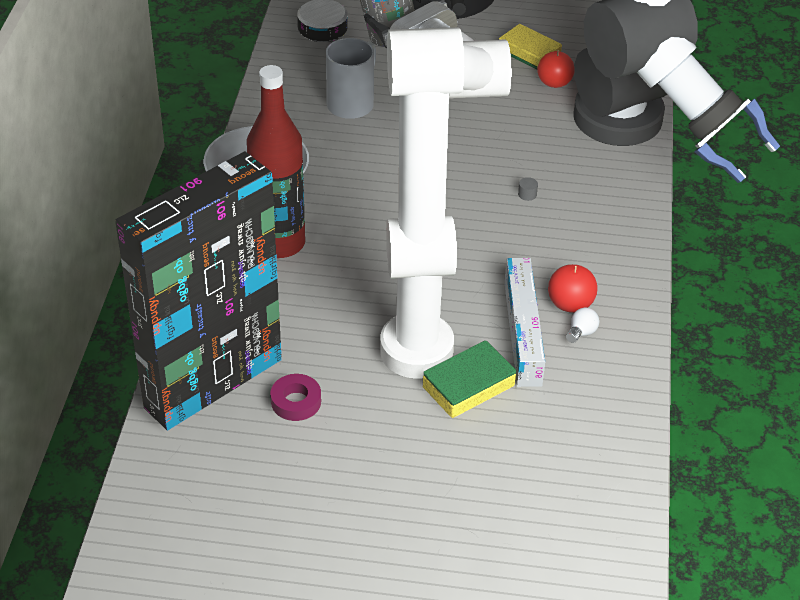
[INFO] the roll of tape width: 0.06 metres
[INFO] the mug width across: 0.07 metres
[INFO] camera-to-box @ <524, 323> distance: 2.02 metres
